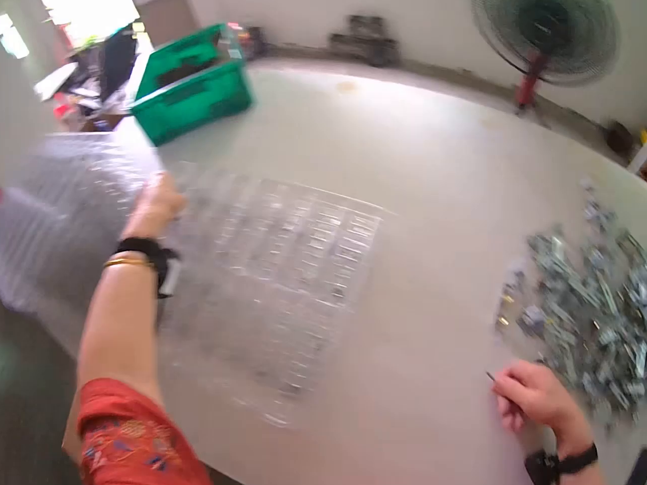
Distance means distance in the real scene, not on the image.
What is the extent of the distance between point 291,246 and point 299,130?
342mm

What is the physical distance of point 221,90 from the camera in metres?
0.625

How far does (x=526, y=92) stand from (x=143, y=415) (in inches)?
48.73

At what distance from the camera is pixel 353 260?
45.1 cm

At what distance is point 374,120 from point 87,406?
734 millimetres

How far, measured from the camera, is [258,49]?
90.79 inches

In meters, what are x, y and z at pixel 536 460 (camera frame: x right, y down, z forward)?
(0.303, 0.297, 0.272)

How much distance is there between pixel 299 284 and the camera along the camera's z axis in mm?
440

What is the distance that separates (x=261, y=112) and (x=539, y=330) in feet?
2.383

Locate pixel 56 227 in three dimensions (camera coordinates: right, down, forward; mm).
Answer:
(-438, -32, 368)

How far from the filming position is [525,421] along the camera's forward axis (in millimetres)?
304

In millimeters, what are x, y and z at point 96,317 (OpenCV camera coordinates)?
(-236, 76, 252)

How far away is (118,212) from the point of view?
473 mm

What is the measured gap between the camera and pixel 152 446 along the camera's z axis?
0.188 metres

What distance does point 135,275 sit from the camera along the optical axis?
300 millimetres

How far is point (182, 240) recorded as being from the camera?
0.504 metres
